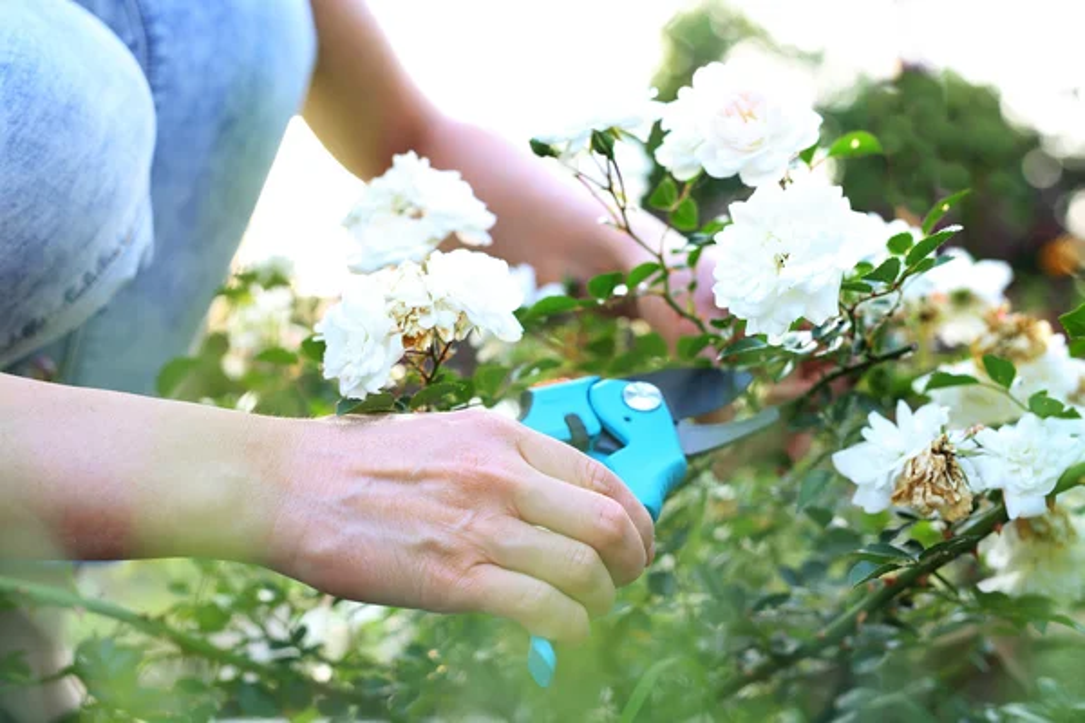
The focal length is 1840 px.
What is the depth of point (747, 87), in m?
0.818
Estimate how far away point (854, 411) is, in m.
0.897
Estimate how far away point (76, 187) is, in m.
0.904
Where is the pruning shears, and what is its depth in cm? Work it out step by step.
Position in the image: (637, 436)
Edges: (528, 667), (702, 367)
Size in pixels = √((702 − 528)² + (667 − 367)²) = 347 px
True size ≈ 15.6 cm
Depth = focal length × true size / size in pixels = 1840 × 15.6 / 347 = 82.7 cm
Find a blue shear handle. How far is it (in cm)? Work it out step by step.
Position in the image: (630, 461)
Edges: (547, 685), (626, 382)
Size in pixels = √((626 − 547)² + (685 − 382)²) = 313 px
True size ≈ 14.1 cm
Depth = focal length × true size / size in pixels = 1840 × 14.1 / 313 = 82.9 cm
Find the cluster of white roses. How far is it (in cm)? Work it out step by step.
Position in the image: (415, 277)
Edges: (357, 398), (462, 179)
Size in pixels = √((462 − 357)² + (398 − 179)²) = 243 px
True size ≈ 10.3 cm
Depth = focal length × true size / size in pixels = 1840 × 10.3 / 243 = 78.0 cm
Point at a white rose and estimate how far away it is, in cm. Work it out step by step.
Position in the image: (735, 127)
Edges: (664, 127), (820, 127)
Size in pixels = 820 − 664 = 156 px
True size ≈ 6.9 cm
Depth = focal length × true size / size in pixels = 1840 × 6.9 / 156 = 81.4 cm
